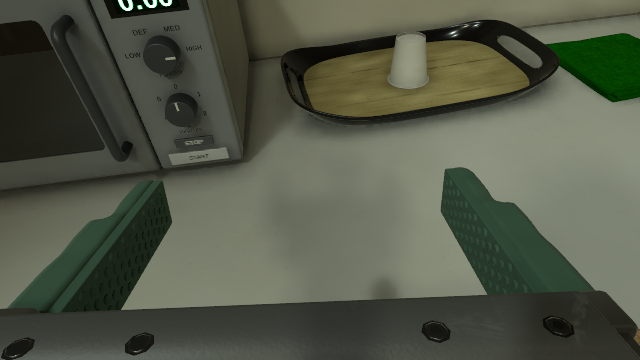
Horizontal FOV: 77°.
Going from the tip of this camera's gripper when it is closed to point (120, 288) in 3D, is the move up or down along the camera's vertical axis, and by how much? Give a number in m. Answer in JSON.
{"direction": "down", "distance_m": 0.027}

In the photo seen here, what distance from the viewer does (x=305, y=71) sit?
76.6 cm

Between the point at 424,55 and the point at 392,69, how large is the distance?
0.057 metres

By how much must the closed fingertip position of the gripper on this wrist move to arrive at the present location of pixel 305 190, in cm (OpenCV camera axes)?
(-1.3, 0.7, 35.7)

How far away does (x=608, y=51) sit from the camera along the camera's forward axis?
72.3 centimetres

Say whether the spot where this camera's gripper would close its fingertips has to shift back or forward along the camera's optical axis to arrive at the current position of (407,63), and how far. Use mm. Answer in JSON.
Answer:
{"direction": "forward", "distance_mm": 500}

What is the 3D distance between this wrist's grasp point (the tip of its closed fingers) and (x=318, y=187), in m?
0.359

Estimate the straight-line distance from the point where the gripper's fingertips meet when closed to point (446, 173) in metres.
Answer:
0.056

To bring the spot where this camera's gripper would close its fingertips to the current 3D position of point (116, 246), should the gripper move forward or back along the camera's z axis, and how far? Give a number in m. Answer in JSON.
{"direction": "back", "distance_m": 0.042}

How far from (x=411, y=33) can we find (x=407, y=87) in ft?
0.297

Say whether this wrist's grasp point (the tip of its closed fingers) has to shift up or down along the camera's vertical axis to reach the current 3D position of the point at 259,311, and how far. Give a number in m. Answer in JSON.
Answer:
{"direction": "down", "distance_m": 0.018}

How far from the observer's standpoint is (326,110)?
0.656 meters

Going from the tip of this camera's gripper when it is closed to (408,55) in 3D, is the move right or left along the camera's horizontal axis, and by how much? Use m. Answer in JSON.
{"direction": "right", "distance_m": 0.150}

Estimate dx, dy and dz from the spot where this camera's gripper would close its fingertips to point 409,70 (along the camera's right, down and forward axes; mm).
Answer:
(155, -189, 506)

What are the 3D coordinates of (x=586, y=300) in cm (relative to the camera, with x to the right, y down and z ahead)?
(4.9, 2.2, 7.4)

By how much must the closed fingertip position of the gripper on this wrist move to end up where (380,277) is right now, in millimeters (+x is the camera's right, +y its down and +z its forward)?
(68, 93, 248)

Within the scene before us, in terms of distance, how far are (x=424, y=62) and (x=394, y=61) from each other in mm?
49

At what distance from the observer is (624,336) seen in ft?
0.270

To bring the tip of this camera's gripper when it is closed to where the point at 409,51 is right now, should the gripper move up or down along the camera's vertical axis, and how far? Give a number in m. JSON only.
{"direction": "up", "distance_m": 0.215}

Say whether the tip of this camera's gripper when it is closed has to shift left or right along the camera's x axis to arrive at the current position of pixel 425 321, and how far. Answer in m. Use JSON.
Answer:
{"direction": "right", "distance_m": 0.025}
